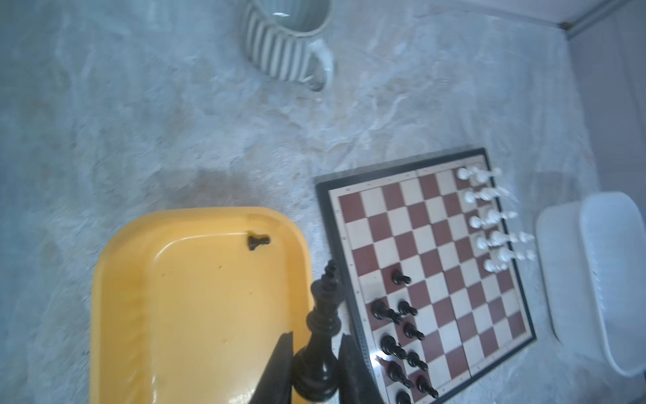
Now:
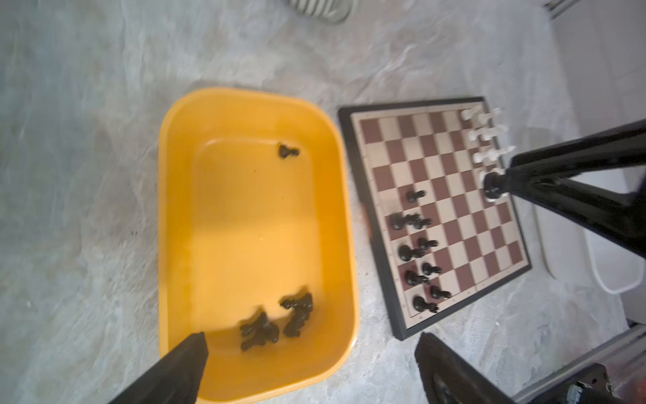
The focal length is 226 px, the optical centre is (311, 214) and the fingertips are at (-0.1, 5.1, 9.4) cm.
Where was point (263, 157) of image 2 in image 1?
[230, 250]
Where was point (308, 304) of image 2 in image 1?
out of view
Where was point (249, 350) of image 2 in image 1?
out of view
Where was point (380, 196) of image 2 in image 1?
[360, 282]
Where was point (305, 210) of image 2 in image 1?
[277, 304]
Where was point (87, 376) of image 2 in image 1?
out of view
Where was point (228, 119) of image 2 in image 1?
[182, 227]
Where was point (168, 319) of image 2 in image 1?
out of view
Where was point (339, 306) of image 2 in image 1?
out of view
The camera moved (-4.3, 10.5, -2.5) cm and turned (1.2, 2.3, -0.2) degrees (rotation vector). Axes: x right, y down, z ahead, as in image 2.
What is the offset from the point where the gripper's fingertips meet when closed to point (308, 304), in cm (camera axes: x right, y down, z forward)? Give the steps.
Match in image 1: out of view, so can't triangulate
Depth by eye ≈ 25.2 cm
Right of the camera ≈ -0.4 cm
Down from the camera ≈ 9.3 cm
Offset = (right, down, depth) − fingertips = (-0.4, 9.3, 25.2) − (-0.1, 5.1, 9.4) = (-0.3, 4.2, 15.8) cm
Between the fingers? no
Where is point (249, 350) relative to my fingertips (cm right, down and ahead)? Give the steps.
Match in image 1: out of view, so can't triangulate
Depth by eye ≈ 22.9 cm
Right of the camera ≈ -6.3 cm
Down from the camera ≈ 12.8 cm
Offset = (right, down, depth) − fingertips = (-6.3, 12.8, 22.9) − (-0.1, 5.1, 9.4) = (-6.2, 7.7, 13.5) cm
Between the fingers? no
